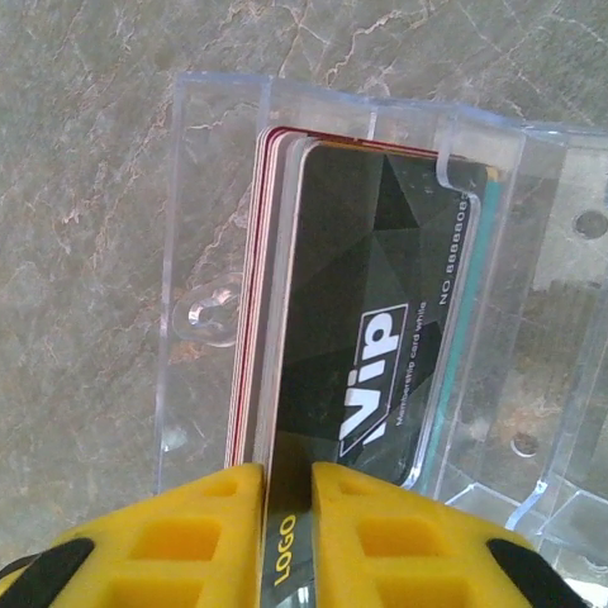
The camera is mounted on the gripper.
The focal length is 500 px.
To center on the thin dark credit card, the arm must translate right.
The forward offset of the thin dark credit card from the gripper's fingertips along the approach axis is 18 millimetres.
